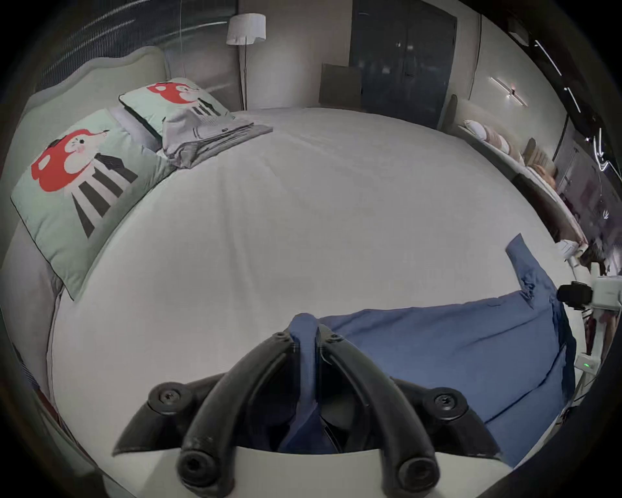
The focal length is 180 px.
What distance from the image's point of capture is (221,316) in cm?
17.0

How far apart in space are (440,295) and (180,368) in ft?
0.999

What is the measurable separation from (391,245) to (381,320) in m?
0.109

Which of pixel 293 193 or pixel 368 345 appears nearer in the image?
pixel 368 345

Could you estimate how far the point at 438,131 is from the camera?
813 millimetres

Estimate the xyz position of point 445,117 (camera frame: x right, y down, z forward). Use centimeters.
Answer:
(199.5, -194.5, 177.3)

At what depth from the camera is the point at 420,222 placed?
0.262 m

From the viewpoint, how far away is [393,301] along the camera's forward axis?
18.4 centimetres

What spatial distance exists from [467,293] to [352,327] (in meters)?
0.174

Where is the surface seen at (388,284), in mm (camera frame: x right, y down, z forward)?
(89, 41, 196)

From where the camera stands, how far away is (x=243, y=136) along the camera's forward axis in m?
0.470

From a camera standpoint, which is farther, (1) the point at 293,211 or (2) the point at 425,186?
(2) the point at 425,186

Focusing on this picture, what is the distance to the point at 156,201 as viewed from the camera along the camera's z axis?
0.970 ft

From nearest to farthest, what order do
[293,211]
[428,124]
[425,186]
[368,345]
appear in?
[368,345]
[293,211]
[425,186]
[428,124]

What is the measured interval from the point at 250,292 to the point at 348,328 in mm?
108

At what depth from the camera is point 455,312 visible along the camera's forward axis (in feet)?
0.533

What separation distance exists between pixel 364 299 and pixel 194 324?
18.5 centimetres

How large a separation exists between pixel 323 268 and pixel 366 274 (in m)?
0.050

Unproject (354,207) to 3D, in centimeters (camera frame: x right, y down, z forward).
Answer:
(6.7, -6.4, 27.7)

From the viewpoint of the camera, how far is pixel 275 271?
205mm

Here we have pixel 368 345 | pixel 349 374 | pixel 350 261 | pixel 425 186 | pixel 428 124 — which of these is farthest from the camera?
pixel 428 124

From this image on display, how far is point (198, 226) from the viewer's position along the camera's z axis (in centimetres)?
24.7

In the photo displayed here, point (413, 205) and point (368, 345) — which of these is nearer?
point (368, 345)
